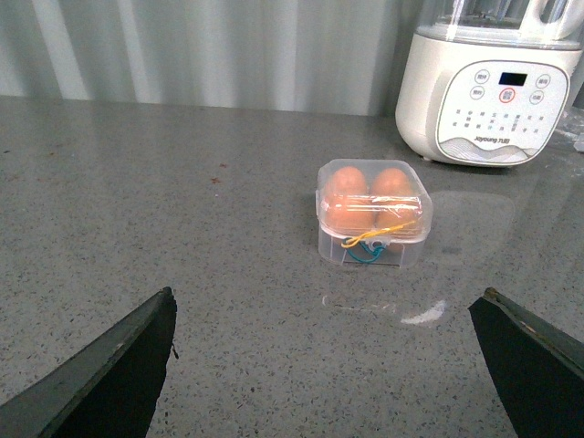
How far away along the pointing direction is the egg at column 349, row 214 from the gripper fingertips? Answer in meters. 0.193
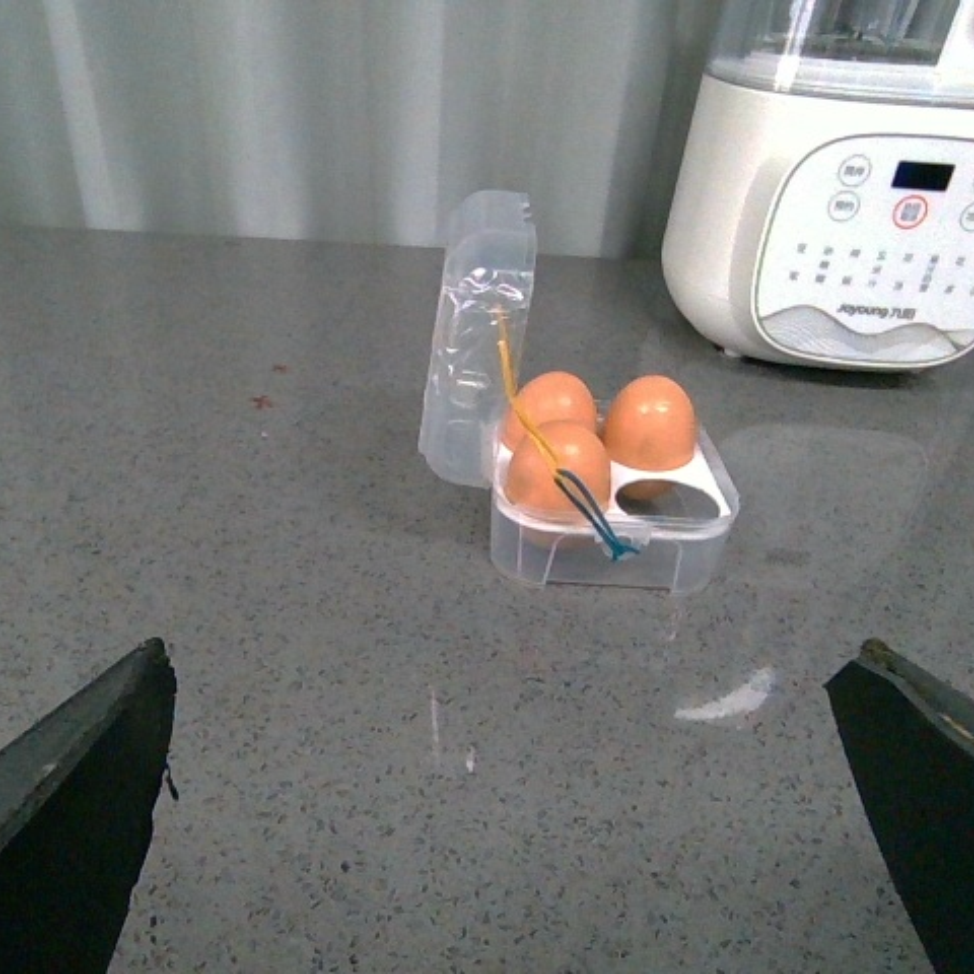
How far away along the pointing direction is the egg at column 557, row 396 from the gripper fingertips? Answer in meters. 0.245
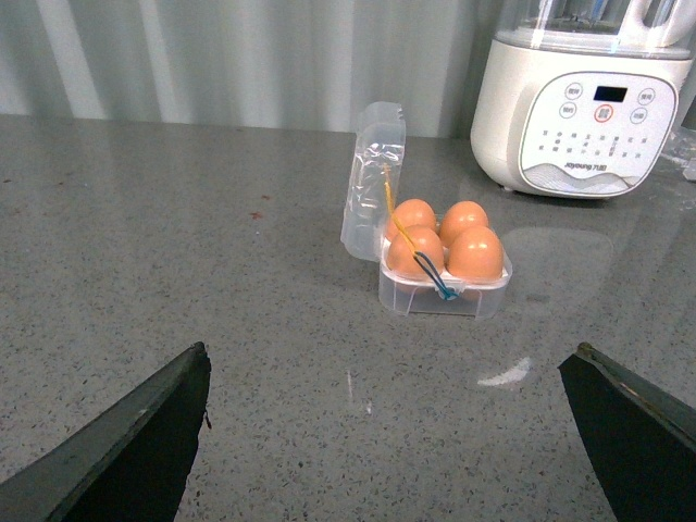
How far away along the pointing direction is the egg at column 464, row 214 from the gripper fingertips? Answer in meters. 0.247
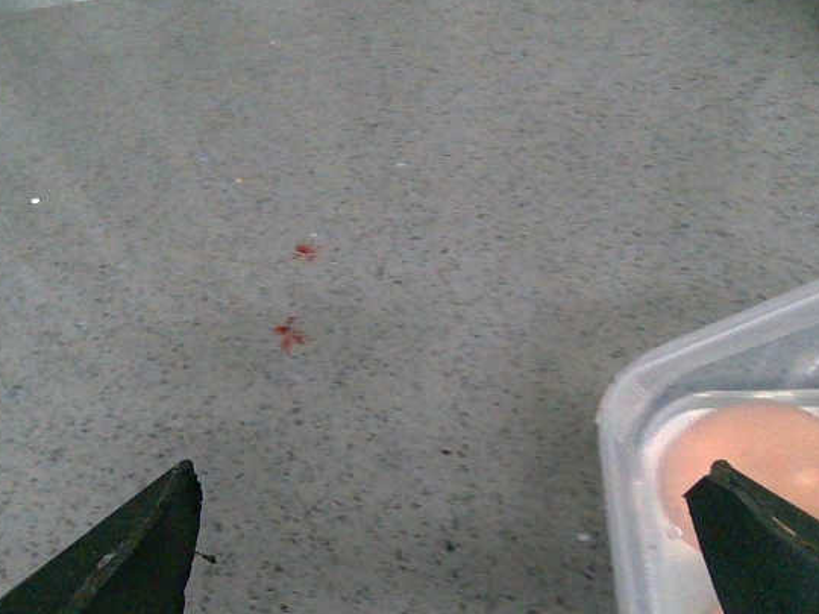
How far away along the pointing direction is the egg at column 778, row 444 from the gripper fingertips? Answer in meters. 0.032
